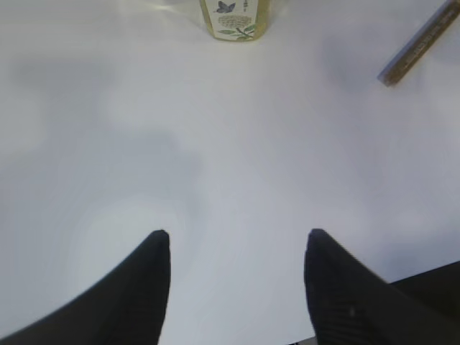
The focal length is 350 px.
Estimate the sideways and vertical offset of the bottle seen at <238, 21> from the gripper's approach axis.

Move 0.4 centimetres to the right and 7.5 centimetres up.

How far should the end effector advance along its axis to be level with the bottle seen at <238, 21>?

Looks like 22.4 centimetres.

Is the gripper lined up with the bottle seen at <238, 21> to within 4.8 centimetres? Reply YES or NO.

NO

